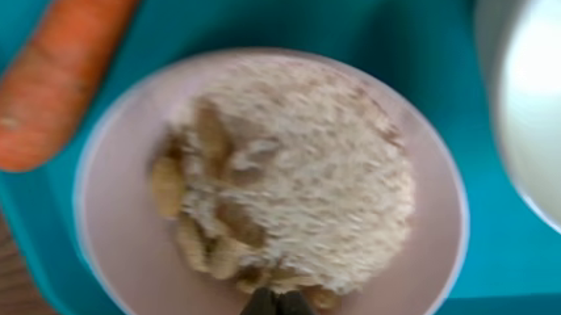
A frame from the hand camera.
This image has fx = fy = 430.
the spot at (x=181, y=210) rearward offset from the spot at (x=104, y=33) = 3.6 cm
depth reading for the spot at (x=448, y=26) = 14.5 cm
camera-nearest of the spot at (x=453, y=236) and the spot at (x=17, y=274) = the spot at (x=453, y=236)
the spot at (x=267, y=206) distance from viewpoint = 15.6 cm
distance camera to the spot at (x=34, y=3) = 15.5 cm
the spot at (x=17, y=274) distance from the spot at (x=104, y=33) = 15.2 cm
